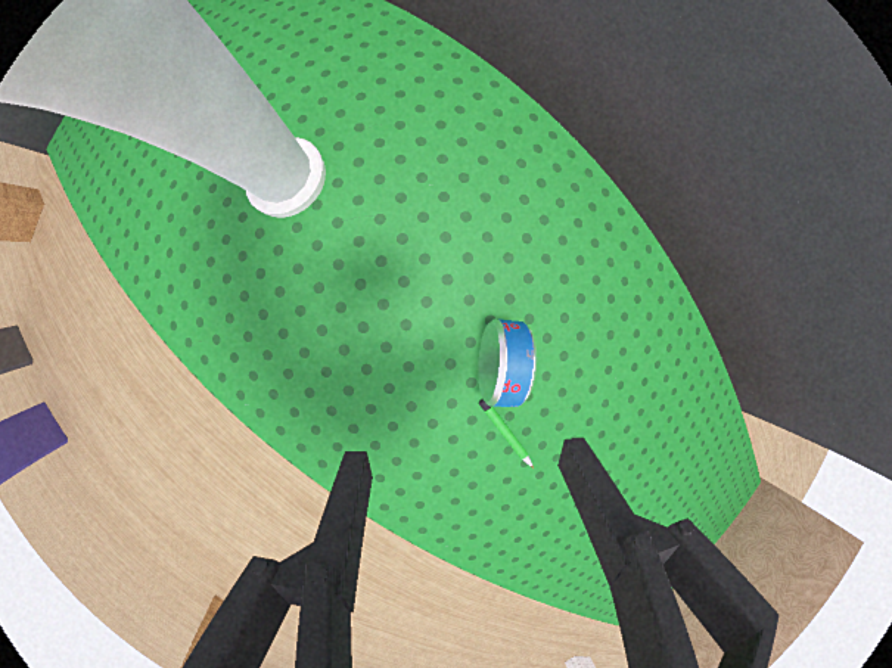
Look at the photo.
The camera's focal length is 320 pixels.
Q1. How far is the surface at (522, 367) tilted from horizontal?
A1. About 7°.

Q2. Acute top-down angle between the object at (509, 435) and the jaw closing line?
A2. About 55°.

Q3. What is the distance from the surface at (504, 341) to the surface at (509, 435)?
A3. About 141 millimetres.

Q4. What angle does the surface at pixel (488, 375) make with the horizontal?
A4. About 90°.

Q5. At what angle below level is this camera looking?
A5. About 80°.

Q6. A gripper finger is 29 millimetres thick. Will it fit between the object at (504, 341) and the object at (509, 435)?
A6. No.

